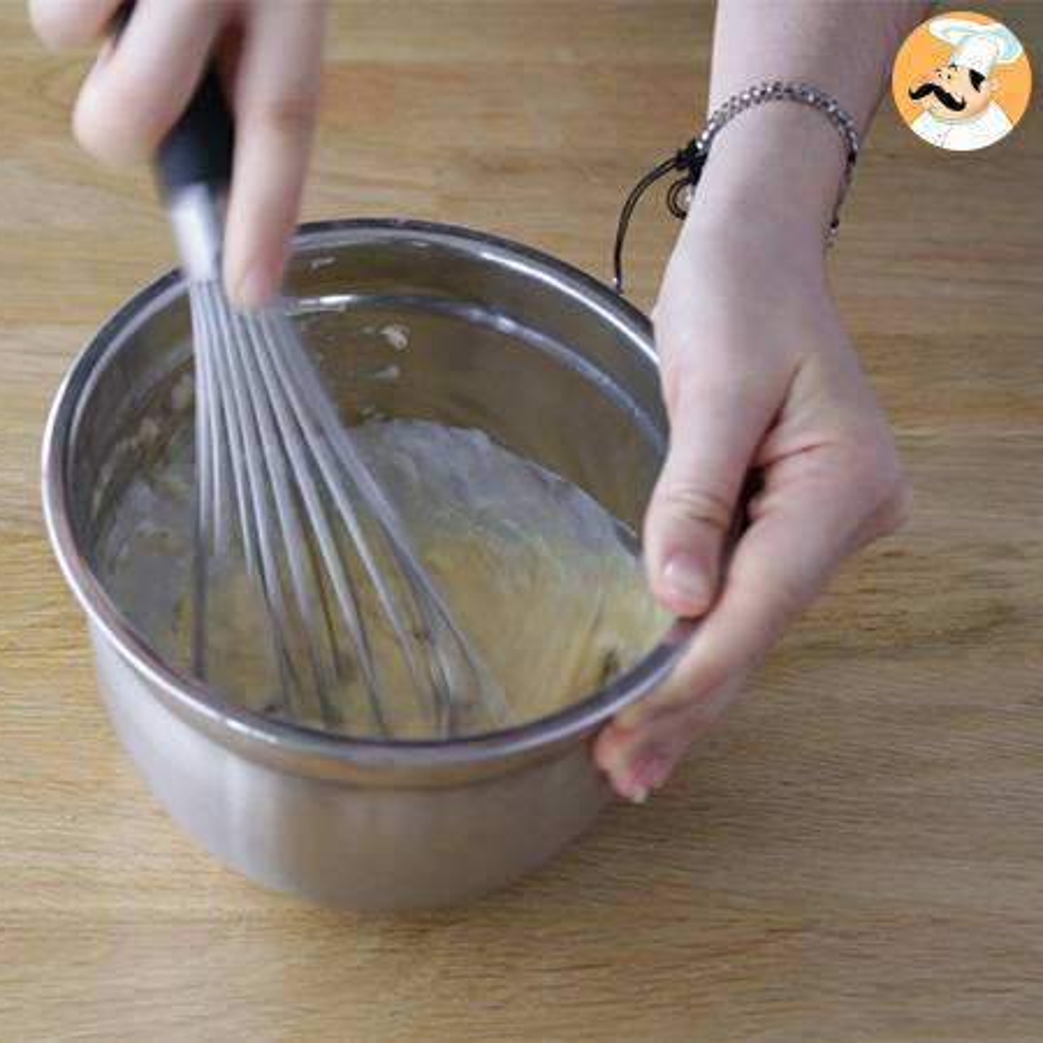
how wide would u say the bowl rim is
I need it in inches. Answer: 6.6 in
how wide would u say the silver chain bracelet is
I need it in inches. Answer: 2.2 in
Tell me the actual length of the batter in bowl @ (471, 550). I need it in inches. Answer: 6.9 in
Which lies at a shorter distance from the camera: the batter in bowl @ (471, 550) or the bowl rim? Answer: the bowl rim
